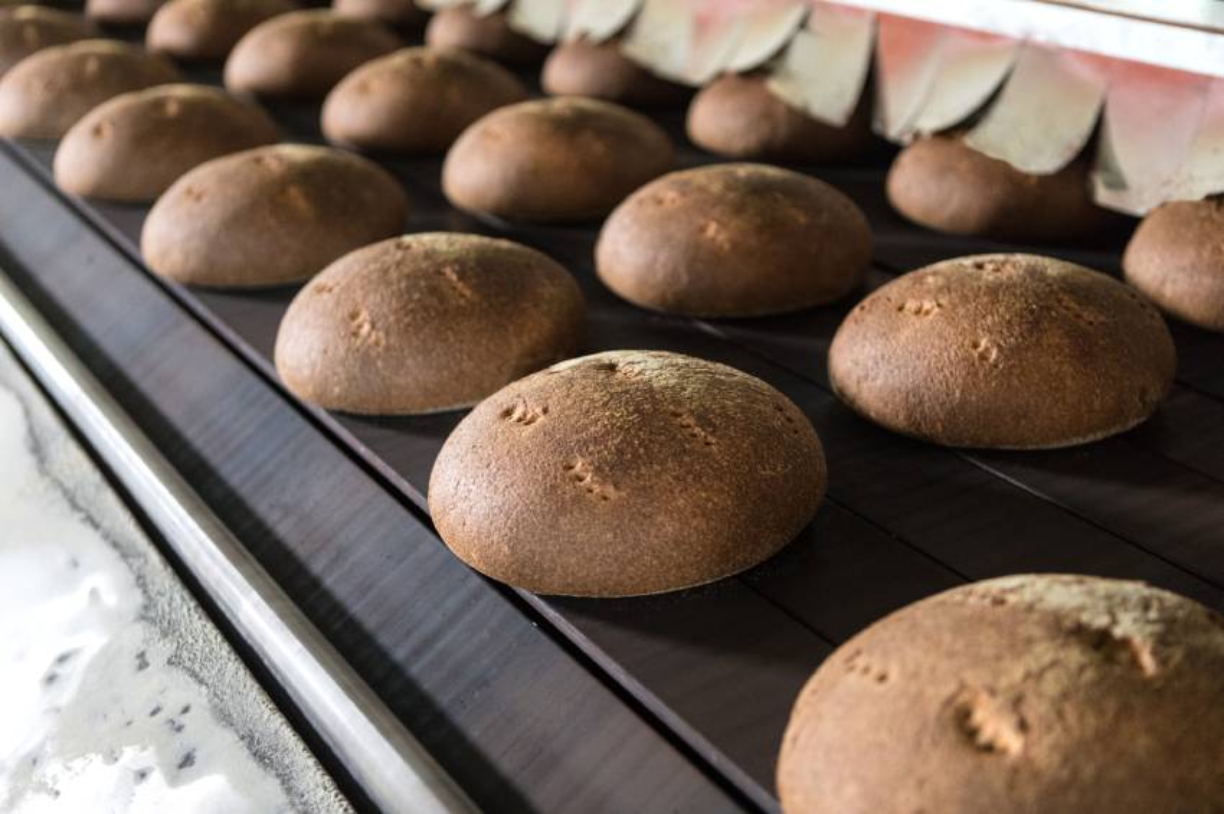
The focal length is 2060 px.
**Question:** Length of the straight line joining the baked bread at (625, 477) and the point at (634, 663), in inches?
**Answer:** 3.8 in

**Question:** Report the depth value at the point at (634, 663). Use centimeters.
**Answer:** 96.1 cm

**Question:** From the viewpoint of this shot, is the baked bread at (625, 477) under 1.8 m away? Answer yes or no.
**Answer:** yes

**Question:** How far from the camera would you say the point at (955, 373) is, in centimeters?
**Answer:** 110.2 cm

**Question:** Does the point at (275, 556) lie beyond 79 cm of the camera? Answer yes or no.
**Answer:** yes

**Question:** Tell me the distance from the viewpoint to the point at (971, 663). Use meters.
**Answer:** 0.831 m

